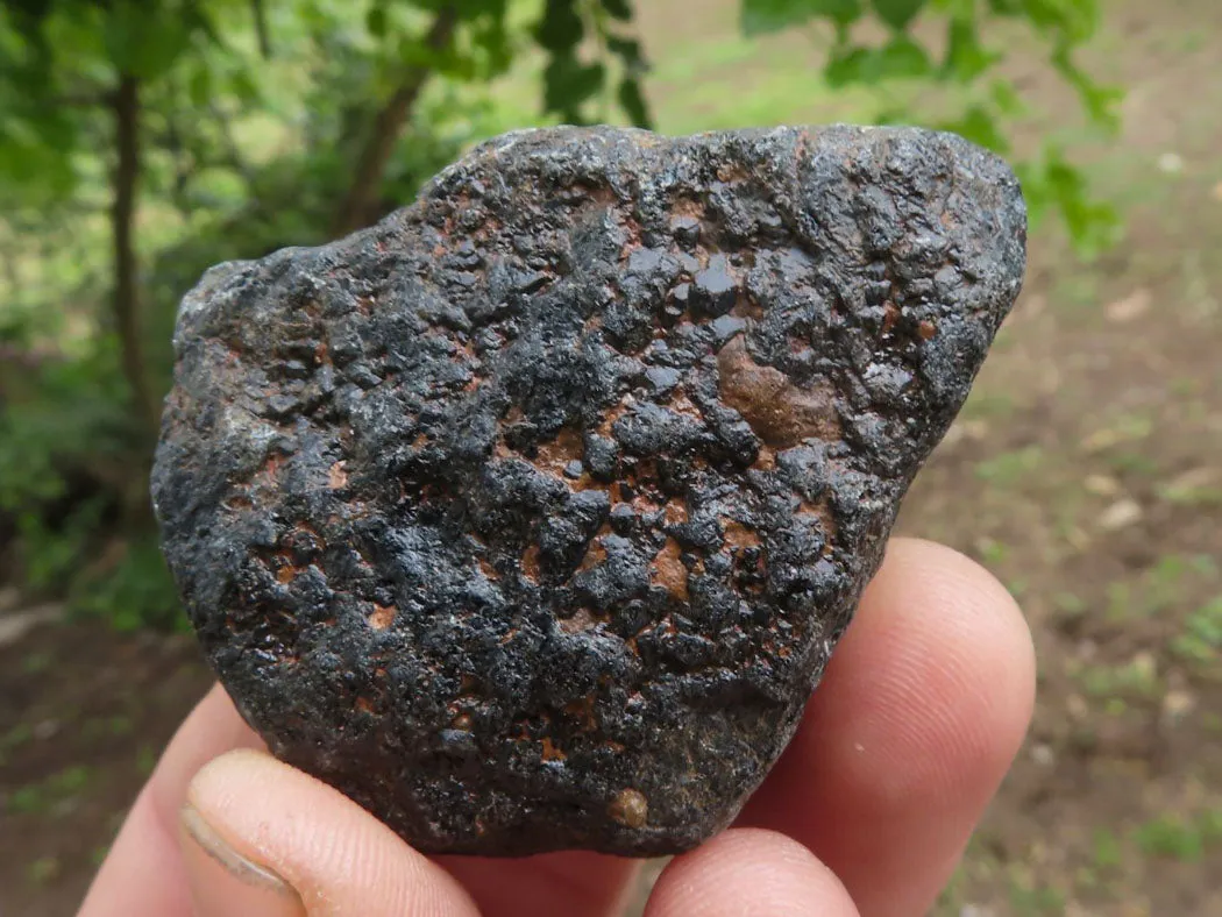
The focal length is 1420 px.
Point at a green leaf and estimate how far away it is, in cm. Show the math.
Position in the image: (879, 64)
Edge pixels: (824, 71), (928, 56)
Size in the image = √((928 − 824)² + (71 − 56)²) = 105 px
Real size ≈ 5.0 cm
Depth = focal length × real size ÷ size in the image = 1420 × 5.0 ÷ 105 = 67.6 cm
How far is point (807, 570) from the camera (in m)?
0.484
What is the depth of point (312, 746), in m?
0.496
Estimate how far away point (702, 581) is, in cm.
48.5
